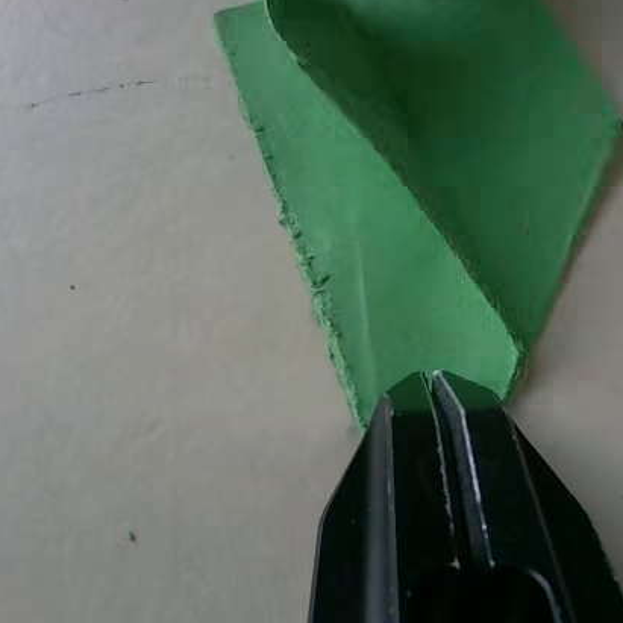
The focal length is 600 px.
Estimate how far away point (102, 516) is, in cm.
10.0
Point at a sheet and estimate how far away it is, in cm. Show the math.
Location: (437, 191)
Endpoints: (287, 229), (617, 110)
Span in the image = sqrt((617 - 287)**2 + (229 - 110)**2) = 351 px
Physical span ~ 7.5 cm
Depth = focal length * physical span / span in the image = 600 * 7.5 / 351 = 12.8 cm
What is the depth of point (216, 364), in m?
0.111
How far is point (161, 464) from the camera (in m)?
0.103
